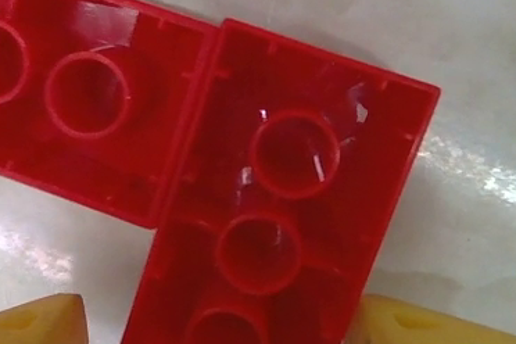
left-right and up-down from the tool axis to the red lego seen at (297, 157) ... Right: 1.3 cm, then up: 3.0 cm
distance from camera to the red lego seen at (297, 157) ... 8.5 cm
